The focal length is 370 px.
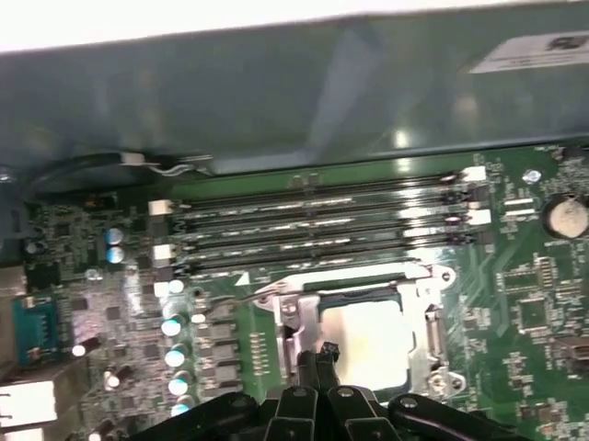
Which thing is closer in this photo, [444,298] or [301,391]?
[301,391]

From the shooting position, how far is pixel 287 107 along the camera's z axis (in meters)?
0.103

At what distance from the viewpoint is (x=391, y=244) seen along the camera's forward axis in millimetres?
186

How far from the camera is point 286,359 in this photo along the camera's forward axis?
0.181 metres

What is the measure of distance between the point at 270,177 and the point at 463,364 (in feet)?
0.459

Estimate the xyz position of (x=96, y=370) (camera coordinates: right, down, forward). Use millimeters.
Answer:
(-99, 73, 182)

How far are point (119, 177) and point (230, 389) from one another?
114mm

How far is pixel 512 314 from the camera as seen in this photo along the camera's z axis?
191 mm

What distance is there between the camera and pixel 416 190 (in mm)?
186

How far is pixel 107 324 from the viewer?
18.2 centimetres

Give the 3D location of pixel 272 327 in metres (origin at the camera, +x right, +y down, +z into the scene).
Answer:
(-0.010, 0.052, 0.185)

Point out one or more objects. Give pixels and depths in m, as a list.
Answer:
- cpu [368,341]: 0.179 m

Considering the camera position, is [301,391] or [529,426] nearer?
[301,391]

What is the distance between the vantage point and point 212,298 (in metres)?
0.184

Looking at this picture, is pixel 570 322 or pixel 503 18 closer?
pixel 503 18

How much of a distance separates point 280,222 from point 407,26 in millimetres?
128

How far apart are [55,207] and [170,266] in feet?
0.233

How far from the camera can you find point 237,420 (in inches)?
3.94
